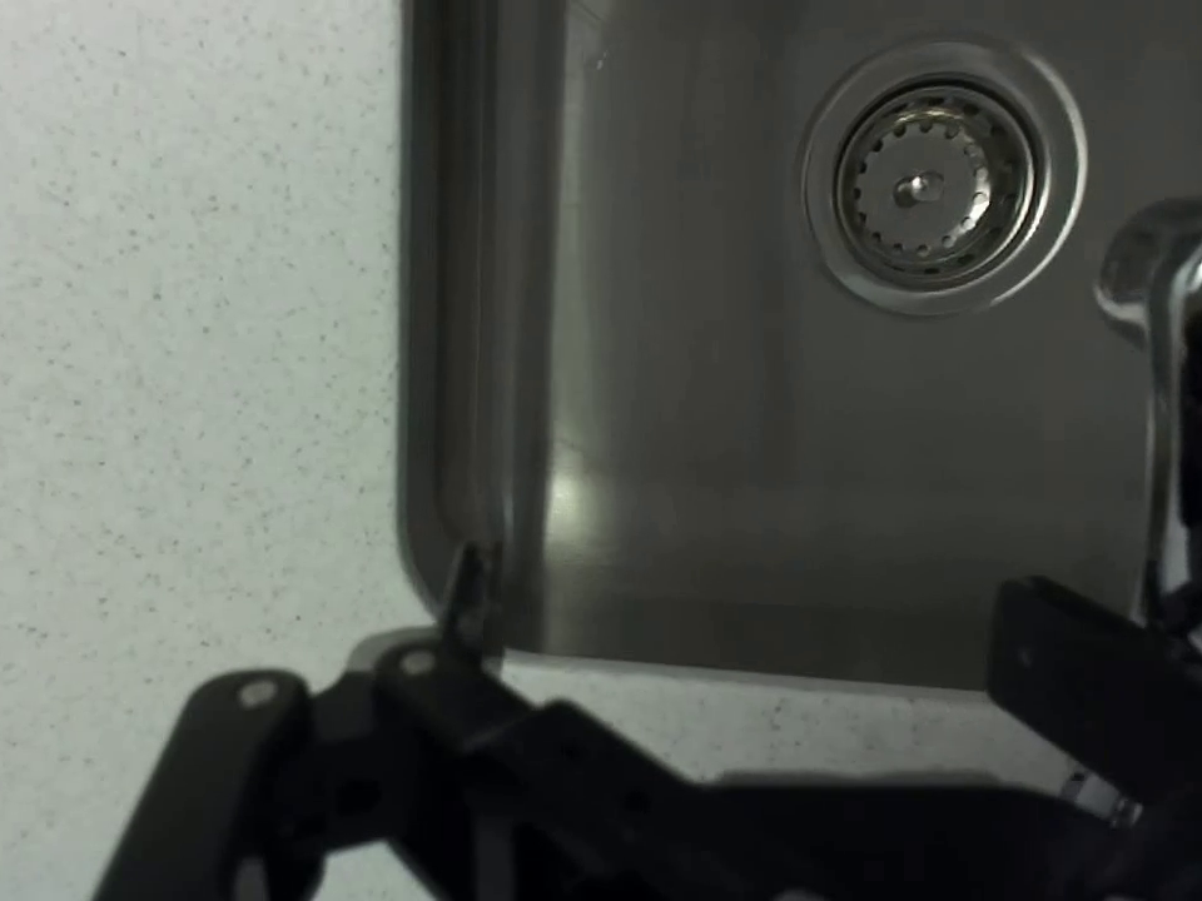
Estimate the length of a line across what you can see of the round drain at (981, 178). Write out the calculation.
Actual size ~ 11.7 cm
Endpoints: (803, 178), (1083, 178)
Apparent size = 1083 - 803 = 280 px
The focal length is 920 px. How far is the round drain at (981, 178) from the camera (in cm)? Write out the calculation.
Distance = focal length * actual size / apparent size = 920 * 11.7 / 280 = 38.4 cm
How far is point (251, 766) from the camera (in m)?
0.095
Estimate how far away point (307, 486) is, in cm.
27.6
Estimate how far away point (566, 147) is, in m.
0.392
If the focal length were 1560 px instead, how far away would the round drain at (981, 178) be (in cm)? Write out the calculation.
Distance = focal length * actual size / apparent size = 1560 * 11.7 / 280 = 65.2 cm
